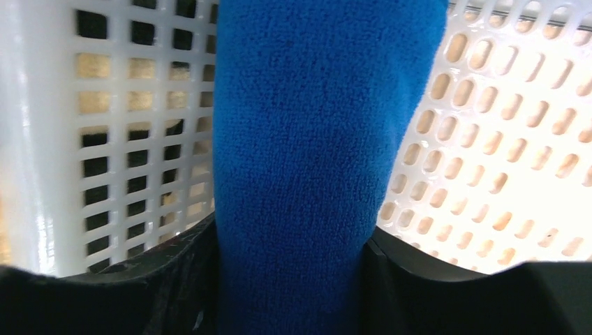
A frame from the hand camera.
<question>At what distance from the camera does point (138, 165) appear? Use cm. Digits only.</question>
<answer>10.4</answer>
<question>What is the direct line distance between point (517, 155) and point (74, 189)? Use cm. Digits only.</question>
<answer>16.5</answer>
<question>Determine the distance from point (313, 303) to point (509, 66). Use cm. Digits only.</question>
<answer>11.6</answer>
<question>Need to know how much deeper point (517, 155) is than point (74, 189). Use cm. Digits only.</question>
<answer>3.5</answer>
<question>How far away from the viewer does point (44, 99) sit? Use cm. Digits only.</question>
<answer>7.6</answer>
